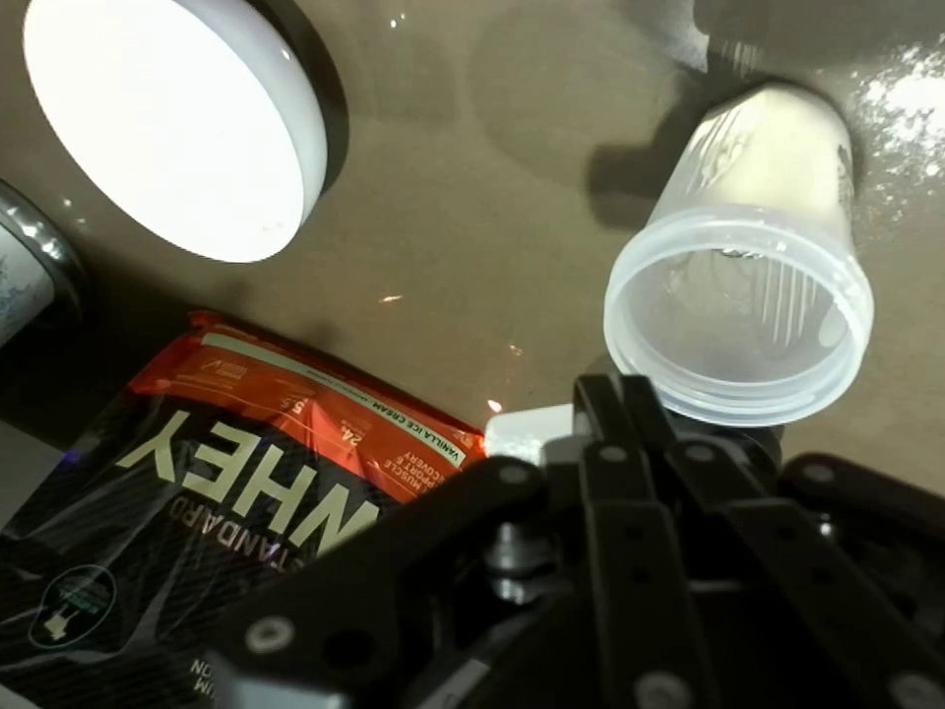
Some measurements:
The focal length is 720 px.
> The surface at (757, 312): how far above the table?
8.8 centimetres
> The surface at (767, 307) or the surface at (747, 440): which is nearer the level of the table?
The surface at (747, 440)
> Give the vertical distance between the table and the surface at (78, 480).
17.5 centimetres
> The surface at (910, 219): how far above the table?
0.0 centimetres
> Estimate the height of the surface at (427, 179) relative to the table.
0.0 centimetres
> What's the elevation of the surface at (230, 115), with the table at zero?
6.2 centimetres
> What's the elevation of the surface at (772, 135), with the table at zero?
5.1 centimetres
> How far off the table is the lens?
32.8 centimetres
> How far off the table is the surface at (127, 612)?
23.1 centimetres
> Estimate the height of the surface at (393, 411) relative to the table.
2.7 centimetres
